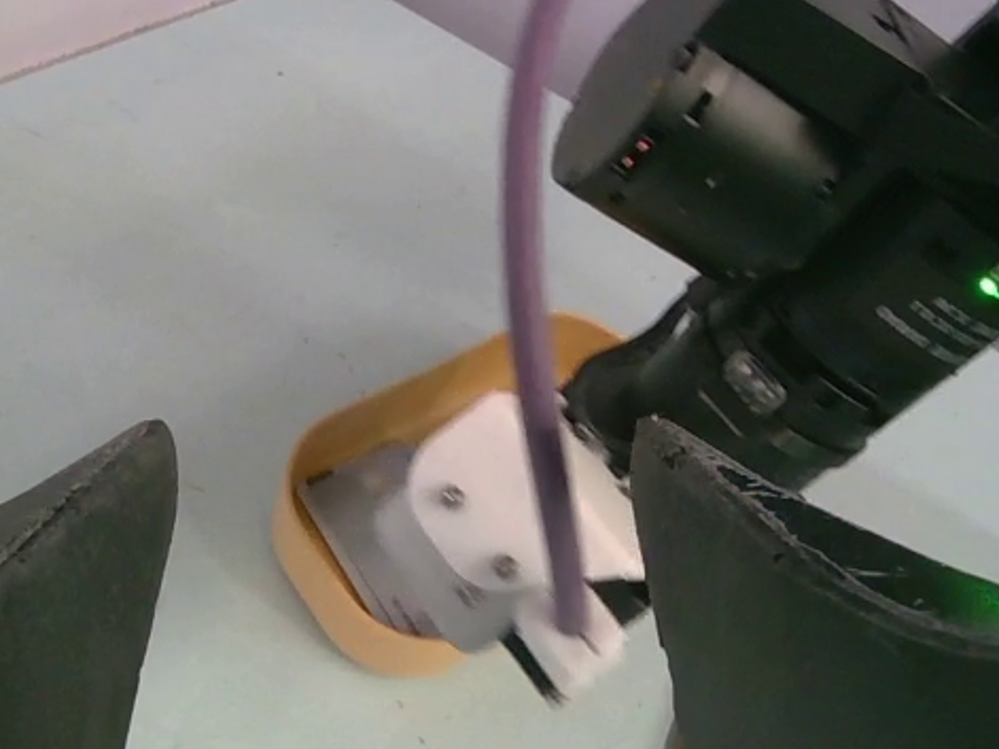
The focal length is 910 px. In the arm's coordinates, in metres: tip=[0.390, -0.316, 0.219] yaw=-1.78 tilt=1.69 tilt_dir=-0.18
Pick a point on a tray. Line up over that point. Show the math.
Tray: at (327, 571)
Spot straight below the gripper: below the image
Gap right in the image ≈ 0.014 m
Gap up in the image ≈ 0.084 m
Image right, in the arm's axes = (cos(yaw), sin(yaw)) = (cos(-1.78), sin(-1.78)) = (-0.208, -0.978)
Image up, in the arm's axes = (-sin(yaw), cos(yaw)) = (0.978, -0.208)
Move = gap right * image right + gap up * image up = 0.014 * (-0.208, -0.978) + 0.084 * (0.978, -0.208) = (0.079, -0.031) m
Goal = tip + move = (0.390, -0.316) + (0.079, -0.031) = (0.469, -0.347) m
Distance to move = sqrt(0.079^2 + (-0.031)^2) = 0.085 m
Already lined up (within 0.02 m)? 0.085 >= 0.02, so no
